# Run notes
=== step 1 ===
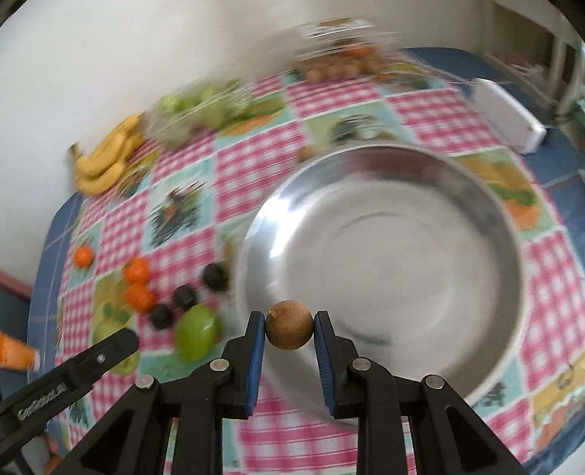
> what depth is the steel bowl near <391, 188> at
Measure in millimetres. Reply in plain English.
From the lens, the steel bowl near <391, 188> is about 220mm away.
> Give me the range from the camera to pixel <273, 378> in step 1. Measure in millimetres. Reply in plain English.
Looking through the camera, pixel <273, 378> in step 1 is about 143mm away.
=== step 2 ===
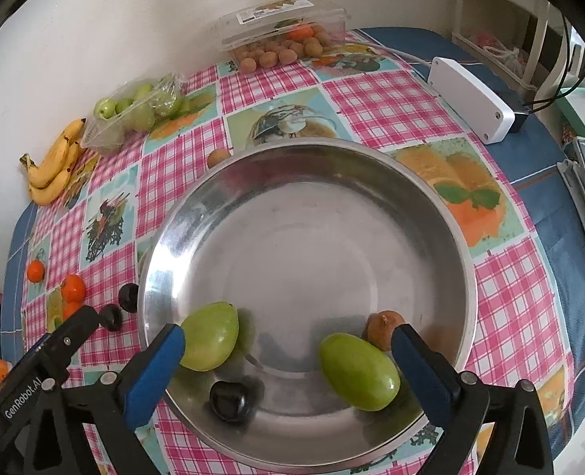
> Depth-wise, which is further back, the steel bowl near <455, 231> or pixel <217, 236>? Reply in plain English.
Comparing the steel bowl near <455, 231> with pixel <217, 236>, the object at greater depth is pixel <217, 236>.
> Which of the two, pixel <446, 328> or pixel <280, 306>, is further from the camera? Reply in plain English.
Of pixel <446, 328> and pixel <280, 306>, the more distant from the viewpoint is pixel <280, 306>.
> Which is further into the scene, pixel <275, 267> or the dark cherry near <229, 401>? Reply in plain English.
In this photo, of pixel <275, 267> and the dark cherry near <229, 401>, the more distant one is pixel <275, 267>.
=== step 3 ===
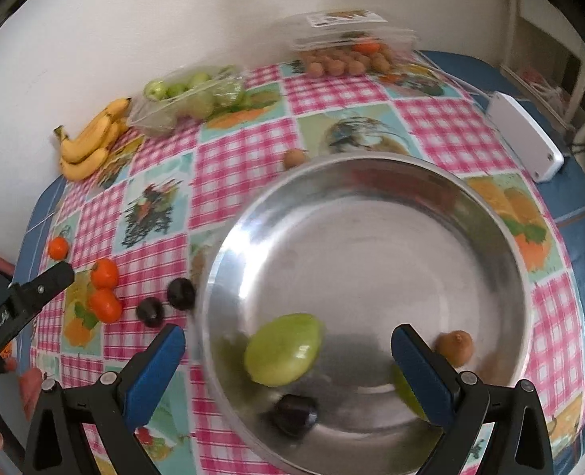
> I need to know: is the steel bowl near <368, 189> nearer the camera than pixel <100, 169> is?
yes
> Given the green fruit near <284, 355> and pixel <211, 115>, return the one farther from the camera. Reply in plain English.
Of the green fruit near <284, 355> and pixel <211, 115>, the more remote from the camera is pixel <211, 115>.
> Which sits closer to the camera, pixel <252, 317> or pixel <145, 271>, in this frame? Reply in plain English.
Of pixel <252, 317> and pixel <145, 271>, the shallower in depth is pixel <252, 317>.
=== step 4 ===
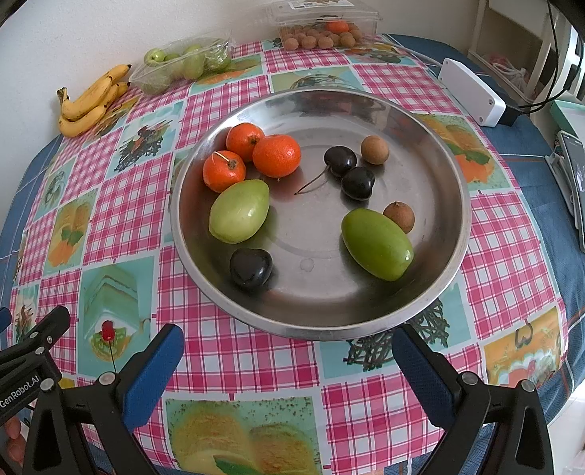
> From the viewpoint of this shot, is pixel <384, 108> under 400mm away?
yes
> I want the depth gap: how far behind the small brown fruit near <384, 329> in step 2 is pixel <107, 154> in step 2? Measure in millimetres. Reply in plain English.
The depth gap between the small brown fruit near <384, 329> in step 2 and the farther pixel <107, 154> in step 2 is 166mm.
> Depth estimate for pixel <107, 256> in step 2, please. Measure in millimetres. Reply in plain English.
Pixel <107, 256> in step 2 appears at a camera distance of 226mm.
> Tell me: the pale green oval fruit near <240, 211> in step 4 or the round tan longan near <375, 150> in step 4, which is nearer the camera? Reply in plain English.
Comparing the pale green oval fruit near <240, 211> in step 4 and the round tan longan near <375, 150> in step 4, the smaller distance from the camera belongs to the pale green oval fruit.
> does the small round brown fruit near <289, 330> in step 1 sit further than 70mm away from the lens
yes
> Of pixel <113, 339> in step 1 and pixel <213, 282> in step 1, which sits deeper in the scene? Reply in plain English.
Of pixel <113, 339> in step 1 and pixel <213, 282> in step 1, the camera is farther from pixel <213, 282> in step 1.
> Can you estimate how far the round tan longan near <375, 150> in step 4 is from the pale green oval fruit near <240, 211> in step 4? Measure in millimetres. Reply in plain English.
Measured point to point, the pale green oval fruit near <240, 211> in step 4 and the round tan longan near <375, 150> in step 4 are 125mm apart.
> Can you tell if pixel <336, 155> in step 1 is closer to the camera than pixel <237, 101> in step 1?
yes
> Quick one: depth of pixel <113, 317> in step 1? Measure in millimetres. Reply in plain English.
Pixel <113, 317> in step 1 appears at a camera distance of 249mm.
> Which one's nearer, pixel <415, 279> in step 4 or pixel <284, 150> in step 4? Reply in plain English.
For pixel <415, 279> in step 4 versus pixel <284, 150> in step 4, closer to the camera is pixel <415, 279> in step 4.
